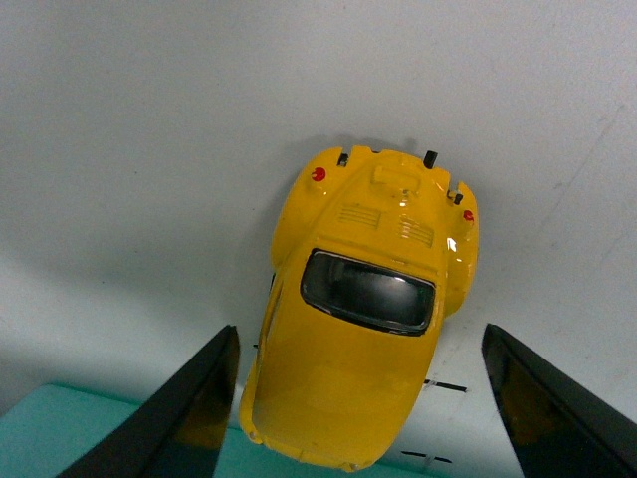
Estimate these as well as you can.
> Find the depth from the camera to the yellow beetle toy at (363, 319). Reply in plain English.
7.9 centimetres from the camera.
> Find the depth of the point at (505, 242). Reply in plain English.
10.4 centimetres from the camera.
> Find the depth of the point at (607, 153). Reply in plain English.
9.0 centimetres from the camera.
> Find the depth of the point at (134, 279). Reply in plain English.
13.2 centimetres from the camera.
